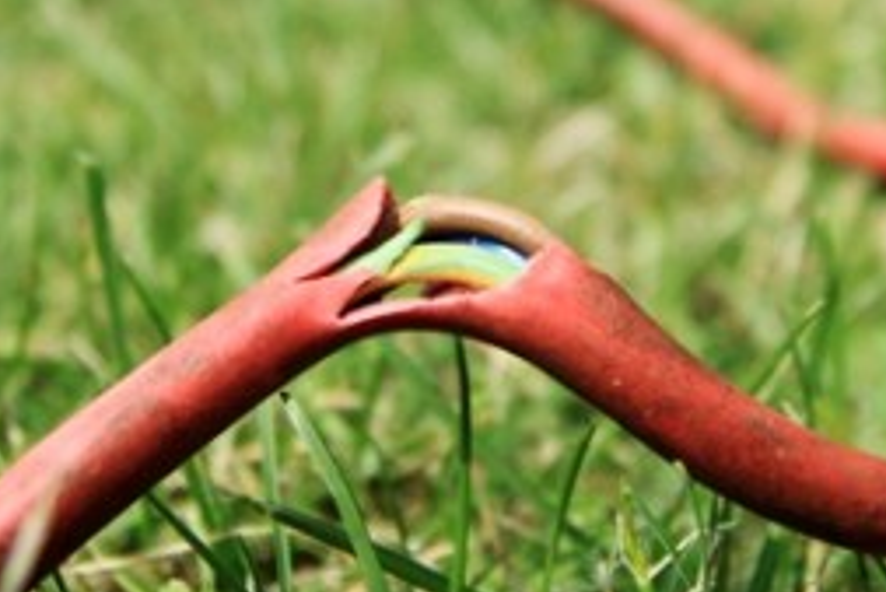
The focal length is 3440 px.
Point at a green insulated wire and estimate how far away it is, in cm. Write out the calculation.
Location: (439, 260)
Endpoints: (355, 260), (523, 264)
Size in pixels = sqrt((523 - 355)^2 + (264 - 260)^2) = 168 px
Physical size: about 1.5 cm
Depth = focal length * physical size / size in pixels = 3440 * 1.5 / 168 = 30.7 cm
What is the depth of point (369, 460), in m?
0.388
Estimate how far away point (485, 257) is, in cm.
30.8
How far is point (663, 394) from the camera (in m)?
0.310
